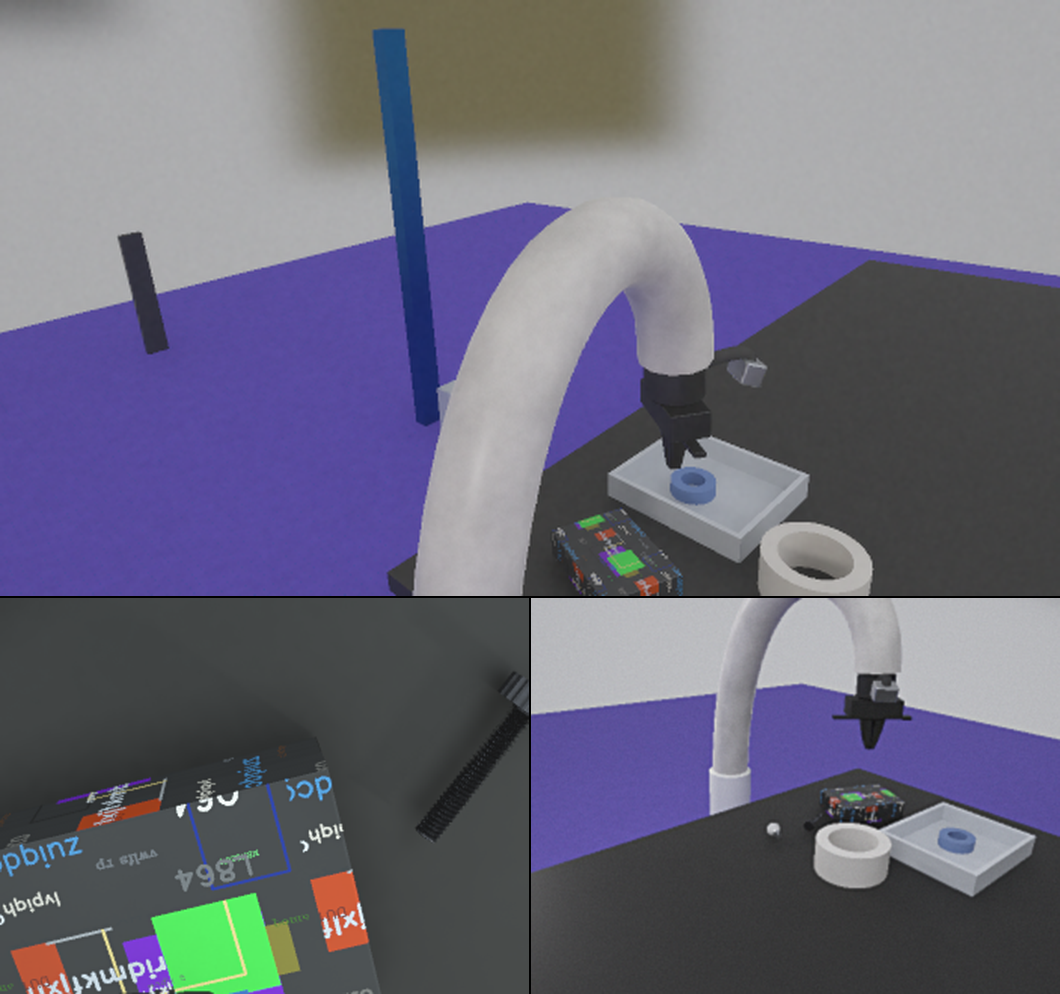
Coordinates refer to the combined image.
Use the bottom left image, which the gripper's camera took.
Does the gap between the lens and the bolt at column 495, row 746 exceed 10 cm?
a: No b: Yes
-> b
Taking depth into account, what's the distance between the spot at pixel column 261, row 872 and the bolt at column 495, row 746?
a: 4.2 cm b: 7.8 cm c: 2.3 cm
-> b
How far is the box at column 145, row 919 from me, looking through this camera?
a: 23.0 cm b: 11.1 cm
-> a
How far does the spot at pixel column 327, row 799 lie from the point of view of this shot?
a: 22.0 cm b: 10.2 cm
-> a
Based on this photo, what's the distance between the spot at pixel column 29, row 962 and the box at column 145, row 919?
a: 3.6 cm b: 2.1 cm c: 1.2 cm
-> a
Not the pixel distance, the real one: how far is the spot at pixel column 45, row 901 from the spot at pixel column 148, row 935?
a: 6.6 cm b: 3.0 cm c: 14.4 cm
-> b
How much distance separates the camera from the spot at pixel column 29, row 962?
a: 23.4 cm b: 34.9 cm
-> a
